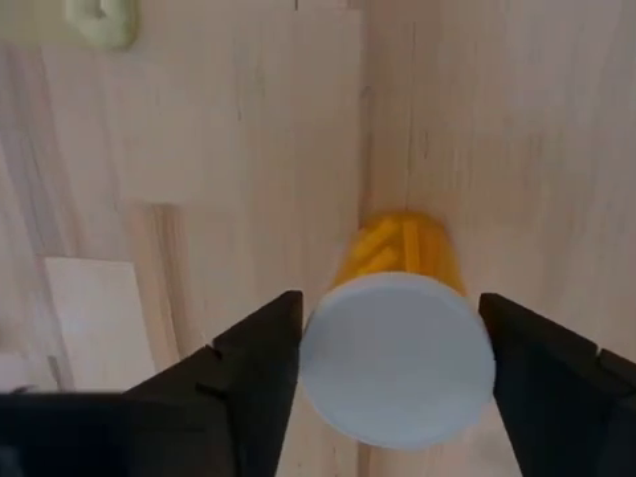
depth of the surface at (x=31, y=345) (centimeters): 18.1
lens-to-surface at (x=160, y=343) distance (centimeters): 17.2
line length the surface at (x=392, y=141) to the surface at (x=31, y=345) (centimeters): 16.4
depth of the surface at (x=392, y=141) (centimeters): 13.2
